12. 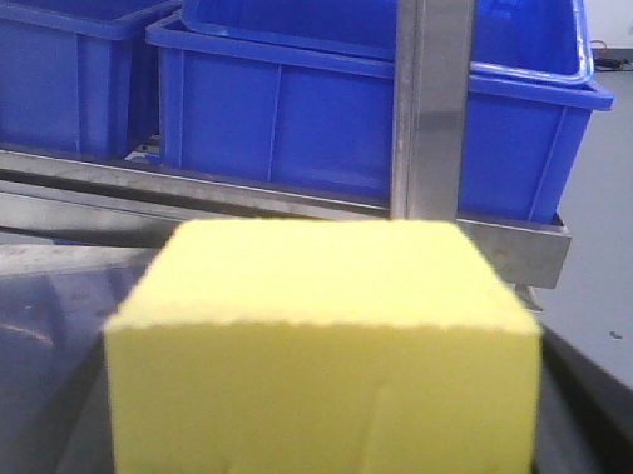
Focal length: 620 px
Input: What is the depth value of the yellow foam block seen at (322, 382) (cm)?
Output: 7.5
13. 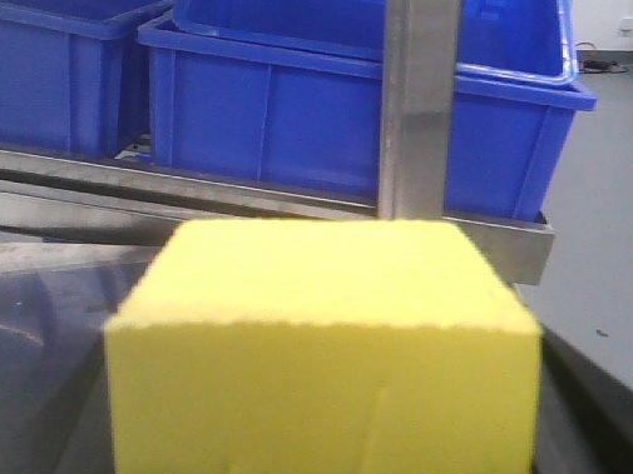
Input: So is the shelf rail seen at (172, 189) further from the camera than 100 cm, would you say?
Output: No
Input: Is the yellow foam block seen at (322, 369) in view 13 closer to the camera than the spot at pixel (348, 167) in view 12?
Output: Yes
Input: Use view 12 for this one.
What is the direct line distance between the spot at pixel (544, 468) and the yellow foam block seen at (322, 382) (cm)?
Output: 3.4
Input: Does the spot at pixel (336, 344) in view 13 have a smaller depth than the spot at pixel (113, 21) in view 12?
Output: Yes
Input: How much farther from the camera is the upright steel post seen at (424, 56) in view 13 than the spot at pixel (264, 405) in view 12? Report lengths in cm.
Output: 47.0
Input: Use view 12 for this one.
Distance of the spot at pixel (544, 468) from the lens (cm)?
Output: 8.4
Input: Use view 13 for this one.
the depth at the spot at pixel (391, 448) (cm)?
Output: 7.9
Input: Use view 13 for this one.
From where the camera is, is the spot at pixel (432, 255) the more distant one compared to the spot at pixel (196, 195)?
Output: No
